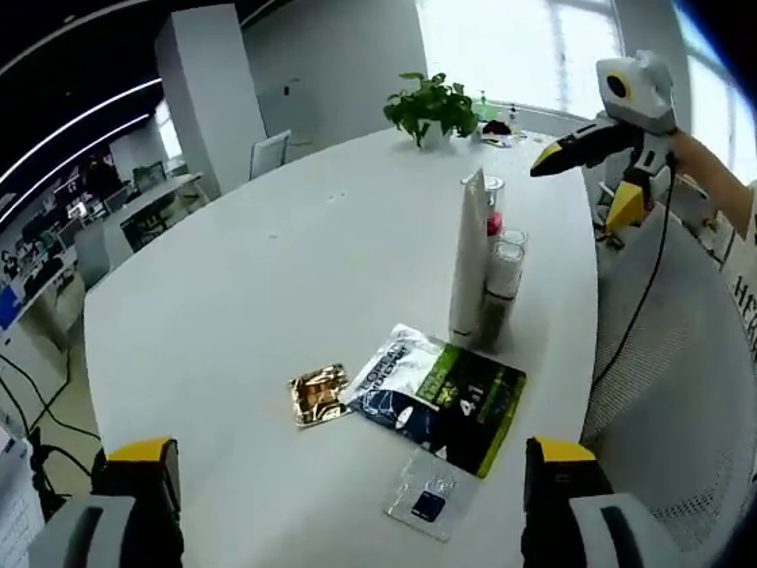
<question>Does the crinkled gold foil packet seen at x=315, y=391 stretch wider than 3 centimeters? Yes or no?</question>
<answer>yes</answer>
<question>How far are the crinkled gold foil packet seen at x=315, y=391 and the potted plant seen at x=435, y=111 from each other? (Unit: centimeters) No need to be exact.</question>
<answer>I get 102 centimeters.</answer>
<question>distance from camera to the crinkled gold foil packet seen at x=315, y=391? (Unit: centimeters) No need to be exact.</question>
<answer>Around 29 centimeters.</answer>
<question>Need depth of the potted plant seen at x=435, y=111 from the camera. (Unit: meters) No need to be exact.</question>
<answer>That's 0.81 meters.</answer>
